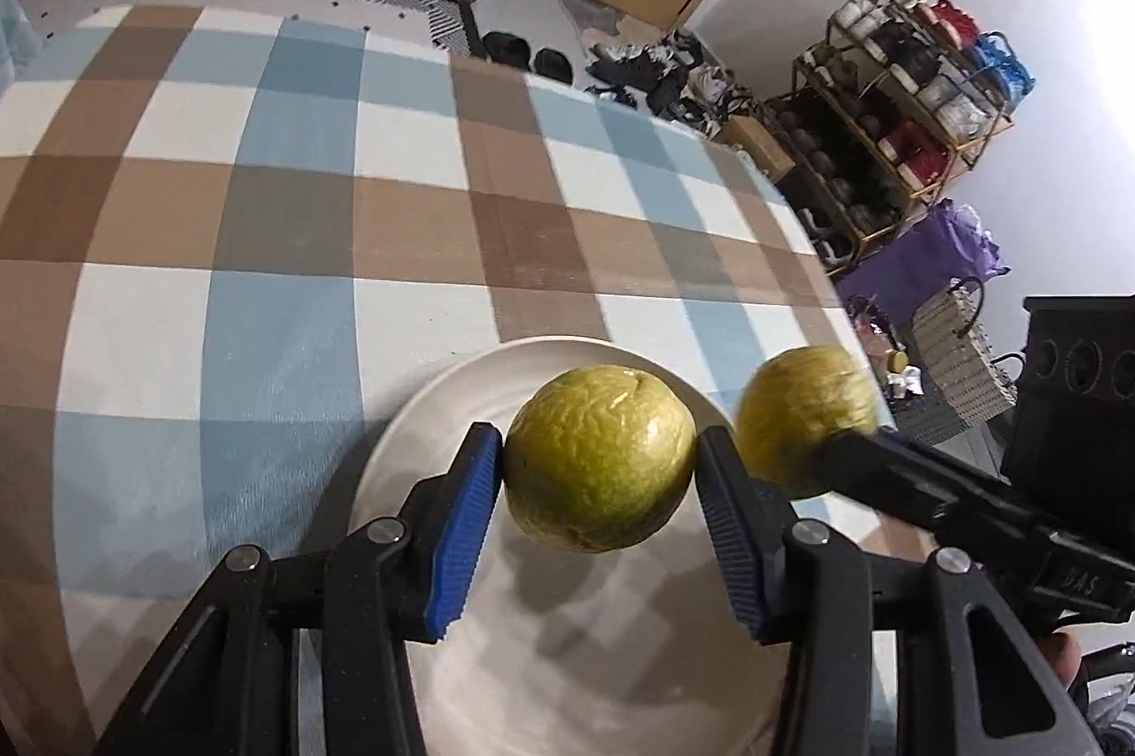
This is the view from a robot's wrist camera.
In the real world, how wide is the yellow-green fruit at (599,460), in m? 0.047
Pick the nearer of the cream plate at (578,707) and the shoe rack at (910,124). cream plate
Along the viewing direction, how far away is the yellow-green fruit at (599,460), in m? 0.109
